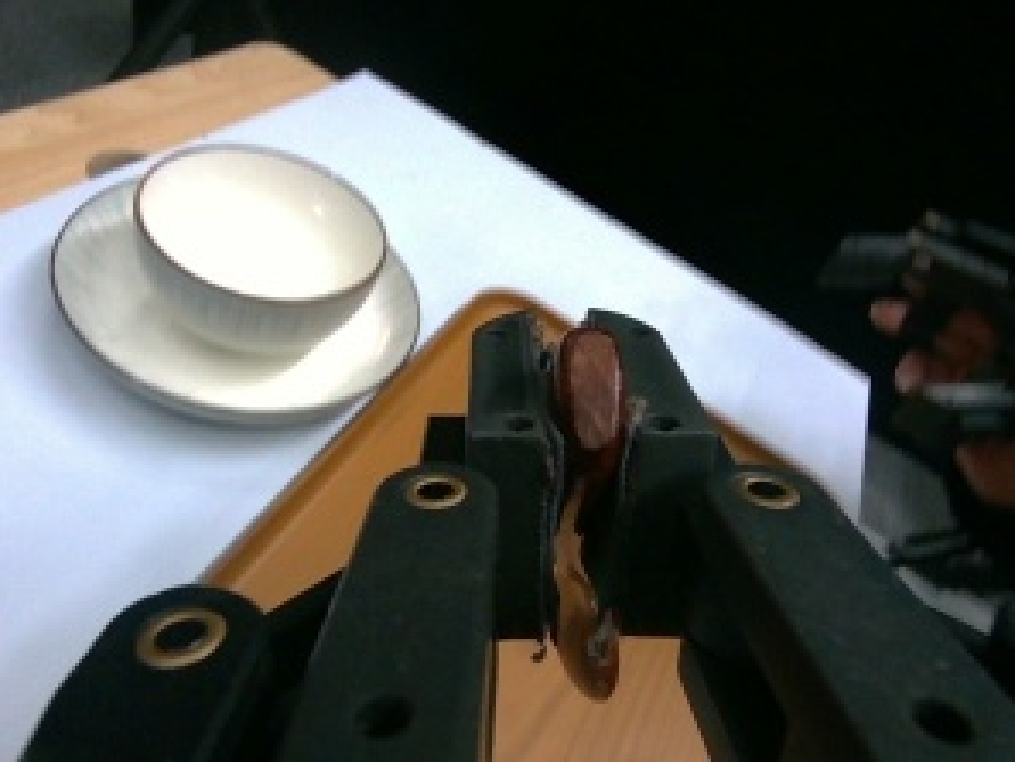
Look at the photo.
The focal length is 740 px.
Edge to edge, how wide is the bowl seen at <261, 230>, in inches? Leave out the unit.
4
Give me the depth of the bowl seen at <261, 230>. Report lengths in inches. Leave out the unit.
15
